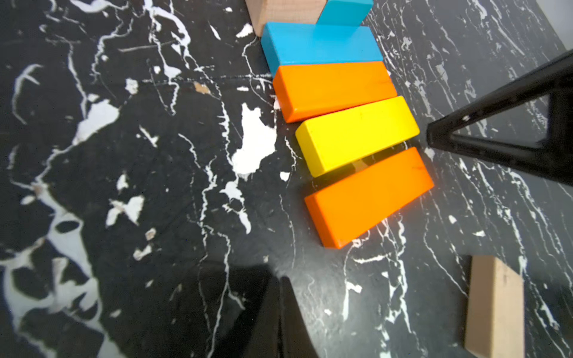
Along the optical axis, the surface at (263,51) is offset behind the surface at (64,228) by 0.06 m.
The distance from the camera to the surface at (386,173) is 0.12 m.
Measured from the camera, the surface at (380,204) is 0.12 m away.
